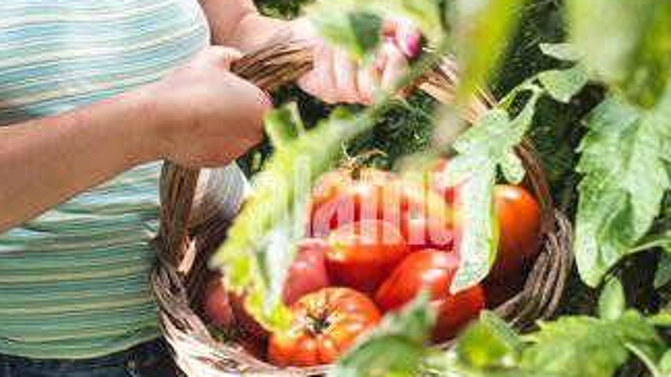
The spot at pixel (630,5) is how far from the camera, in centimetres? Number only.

29.3

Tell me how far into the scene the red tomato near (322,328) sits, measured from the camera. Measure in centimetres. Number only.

81.5

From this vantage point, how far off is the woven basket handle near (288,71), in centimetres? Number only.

75.6

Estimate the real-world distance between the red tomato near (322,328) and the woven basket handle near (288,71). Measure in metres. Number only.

0.231

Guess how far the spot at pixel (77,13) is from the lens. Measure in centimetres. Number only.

85.3

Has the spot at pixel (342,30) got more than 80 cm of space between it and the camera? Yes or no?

no

